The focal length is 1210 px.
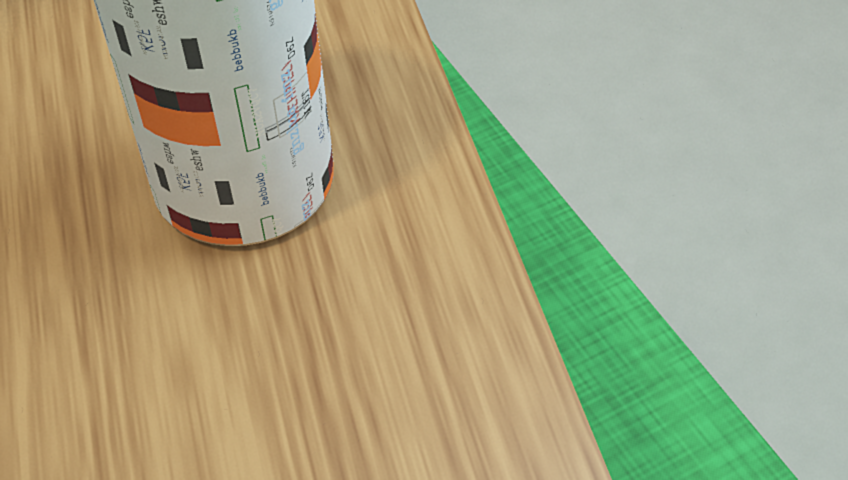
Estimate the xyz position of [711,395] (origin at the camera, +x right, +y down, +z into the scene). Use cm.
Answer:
(14.2, 7.7, 59.9)

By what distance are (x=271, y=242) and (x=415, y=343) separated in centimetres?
6.7

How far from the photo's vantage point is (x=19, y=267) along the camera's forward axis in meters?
0.422

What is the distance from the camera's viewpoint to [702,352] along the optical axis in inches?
58.88

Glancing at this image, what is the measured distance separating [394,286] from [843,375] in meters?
1.187

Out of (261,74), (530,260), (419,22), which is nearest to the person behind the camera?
(261,74)

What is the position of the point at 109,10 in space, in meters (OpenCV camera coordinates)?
(-0.091, -0.066, 0.349)

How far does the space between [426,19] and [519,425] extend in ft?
5.137

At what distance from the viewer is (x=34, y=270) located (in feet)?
1.382

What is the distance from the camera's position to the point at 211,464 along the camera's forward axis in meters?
0.372

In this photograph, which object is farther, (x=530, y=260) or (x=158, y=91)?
(x=530, y=260)

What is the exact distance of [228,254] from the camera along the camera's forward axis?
424 mm

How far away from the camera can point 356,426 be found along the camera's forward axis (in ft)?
1.245

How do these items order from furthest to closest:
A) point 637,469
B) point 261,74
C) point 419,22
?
1. point 637,469
2. point 419,22
3. point 261,74

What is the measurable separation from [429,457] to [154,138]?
0.437 ft

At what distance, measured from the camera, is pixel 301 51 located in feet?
1.229

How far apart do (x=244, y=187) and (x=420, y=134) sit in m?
0.086

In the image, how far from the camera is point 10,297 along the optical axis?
41.4 centimetres

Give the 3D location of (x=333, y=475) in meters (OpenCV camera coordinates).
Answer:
(-0.028, 0.072, 0.369)

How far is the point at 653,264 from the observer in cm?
158.2

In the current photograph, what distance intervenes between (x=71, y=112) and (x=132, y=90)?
0.346ft

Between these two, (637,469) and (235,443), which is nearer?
(235,443)

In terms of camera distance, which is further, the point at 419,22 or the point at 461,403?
the point at 419,22
